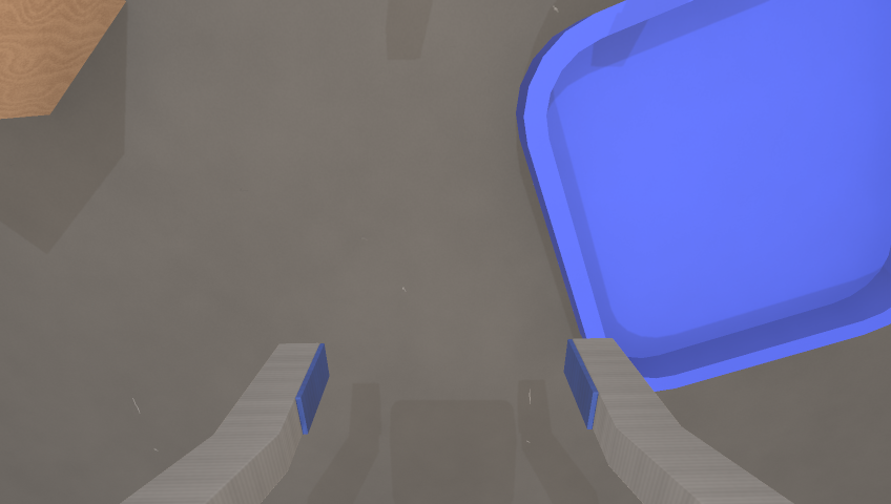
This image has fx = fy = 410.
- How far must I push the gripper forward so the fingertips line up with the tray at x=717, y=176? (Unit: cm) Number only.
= 7.7
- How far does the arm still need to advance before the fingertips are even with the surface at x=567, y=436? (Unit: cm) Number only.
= 7.9
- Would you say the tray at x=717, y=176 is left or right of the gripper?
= right
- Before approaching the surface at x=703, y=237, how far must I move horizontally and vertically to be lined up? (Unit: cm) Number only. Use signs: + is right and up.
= [+10.8, +0.0]
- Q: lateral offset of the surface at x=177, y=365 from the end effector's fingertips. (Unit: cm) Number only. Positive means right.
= -13.0
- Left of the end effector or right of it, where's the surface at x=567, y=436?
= right
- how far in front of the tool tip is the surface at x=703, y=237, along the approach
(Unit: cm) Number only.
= 7.7
